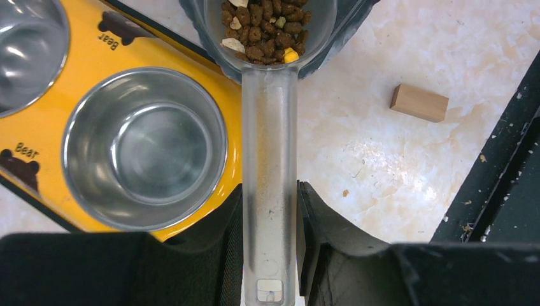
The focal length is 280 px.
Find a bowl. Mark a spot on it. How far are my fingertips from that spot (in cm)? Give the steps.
Where the fingertips would meet: pixel (274, 189), depth ≈ 14.9 cm
Bowl: pixel (145, 145), depth ≈ 26.4 cm
Ahead = object depth - fingertip depth = 26.4 - 14.9 = 11.5 cm
Right of the fingertips ≈ -12.4 cm
Down from the fingertips ≈ -2.7 cm
Total distance = √(ahead² + right² + down²) = √(11.5² + (-12.4)² + (-2.7)²) = 17.1 cm
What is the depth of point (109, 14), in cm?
25.1
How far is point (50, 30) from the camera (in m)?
0.280
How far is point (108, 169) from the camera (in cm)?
25.5
